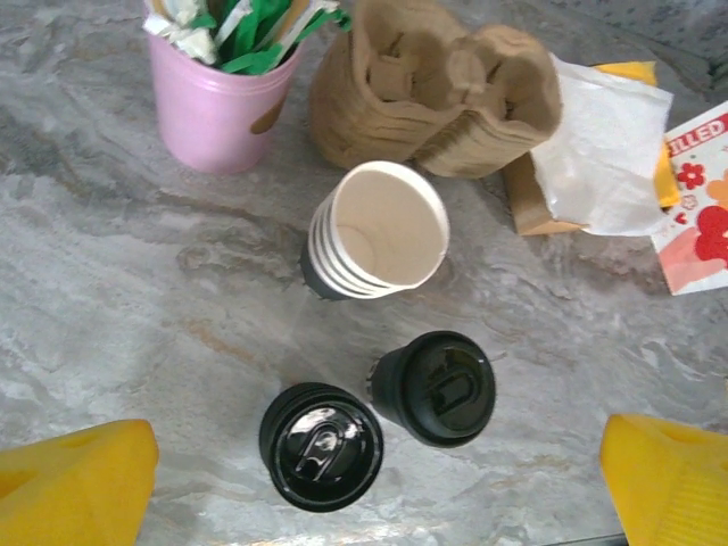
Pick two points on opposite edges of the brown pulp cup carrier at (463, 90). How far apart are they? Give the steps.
Actual size: about 22.7 cm
Edge pixels: (314, 78), (558, 98)
Size in the image = sqrt((558 - 314)^2 + (98 - 78)^2) = 245 px
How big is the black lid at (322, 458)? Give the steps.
Actual size: about 9.2 cm
Edge pixels: (316, 511), (332, 387)
Size in the image = sqrt((332 - 316)^2 + (511 - 387)^2) = 125 px
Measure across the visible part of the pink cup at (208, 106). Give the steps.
Actual size: about 10.0 cm
Edge pixels: (155, 102), (279, 112)
Size in the image = sqrt((279 - 155)^2 + (112 - 102)^2) = 124 px
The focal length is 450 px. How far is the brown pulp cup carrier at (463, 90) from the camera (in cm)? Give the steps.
Depth = focal length * actual size / size in the image = 450 * 22.7 / 245 = 41.7 cm
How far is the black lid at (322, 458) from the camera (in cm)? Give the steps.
Depth = focal length * actual size / size in the image = 450 * 9.2 / 125 = 33.1 cm
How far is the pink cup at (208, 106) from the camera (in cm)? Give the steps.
Depth = focal length * actual size / size in the image = 450 * 10.0 / 124 = 36.3 cm
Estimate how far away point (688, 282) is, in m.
0.593
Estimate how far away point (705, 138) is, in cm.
53.5
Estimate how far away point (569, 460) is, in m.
0.504
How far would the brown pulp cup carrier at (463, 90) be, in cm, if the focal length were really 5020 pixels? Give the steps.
Depth = focal length * actual size / size in the image = 5020 * 22.7 / 245 = 465.1 cm
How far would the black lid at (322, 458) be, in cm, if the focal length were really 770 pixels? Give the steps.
Depth = focal length * actual size / size in the image = 770 * 9.2 / 125 = 56.7 cm
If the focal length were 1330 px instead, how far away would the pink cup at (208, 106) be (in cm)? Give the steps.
Depth = focal length * actual size / size in the image = 1330 * 10.0 / 124 = 107.3 cm
